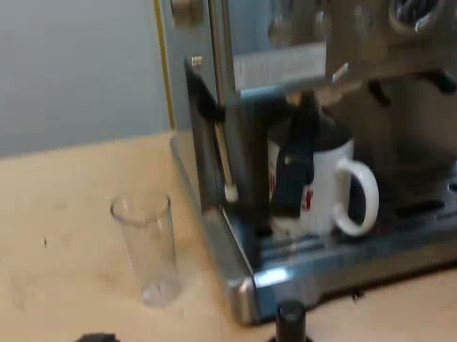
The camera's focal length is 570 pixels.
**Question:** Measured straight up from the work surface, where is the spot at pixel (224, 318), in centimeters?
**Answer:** 0

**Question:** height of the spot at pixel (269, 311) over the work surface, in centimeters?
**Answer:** 2

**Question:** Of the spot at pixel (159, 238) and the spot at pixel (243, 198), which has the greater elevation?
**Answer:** spot at pixel (159, 238)

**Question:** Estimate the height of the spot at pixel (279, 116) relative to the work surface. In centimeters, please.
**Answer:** 15

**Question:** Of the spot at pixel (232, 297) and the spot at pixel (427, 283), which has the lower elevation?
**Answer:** spot at pixel (427, 283)

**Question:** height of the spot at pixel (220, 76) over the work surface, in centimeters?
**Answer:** 24

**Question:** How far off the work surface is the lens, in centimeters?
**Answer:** 41

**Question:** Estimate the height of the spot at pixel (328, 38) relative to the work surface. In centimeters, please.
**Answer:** 26

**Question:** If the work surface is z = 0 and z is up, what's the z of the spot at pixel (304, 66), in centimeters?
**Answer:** 24

